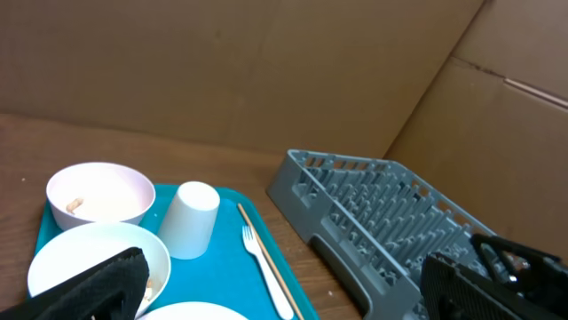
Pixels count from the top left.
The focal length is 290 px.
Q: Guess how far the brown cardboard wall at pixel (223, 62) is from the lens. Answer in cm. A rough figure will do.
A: It's 61 cm away.
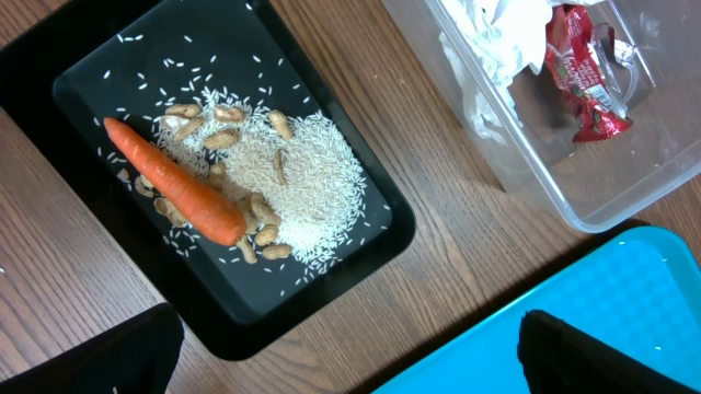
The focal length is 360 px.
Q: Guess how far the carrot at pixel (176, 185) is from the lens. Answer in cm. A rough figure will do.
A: It's 26 cm away.
